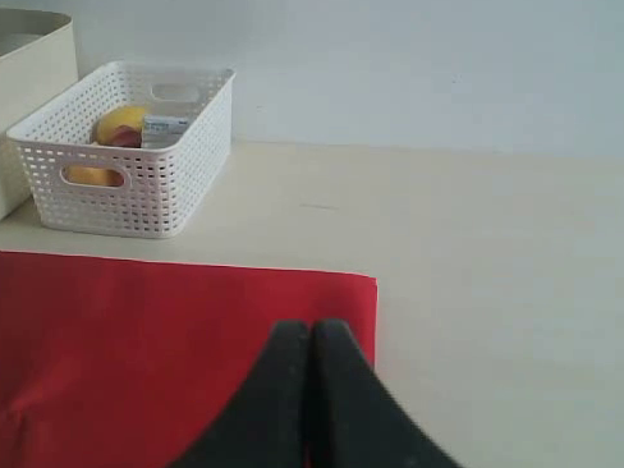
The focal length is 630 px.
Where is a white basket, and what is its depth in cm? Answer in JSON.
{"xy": [168, 180], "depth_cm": 51.6}
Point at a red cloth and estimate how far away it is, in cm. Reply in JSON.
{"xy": [59, 376], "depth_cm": 39.7}
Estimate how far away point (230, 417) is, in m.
0.082
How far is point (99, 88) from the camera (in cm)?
66.0
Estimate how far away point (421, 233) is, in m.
0.555
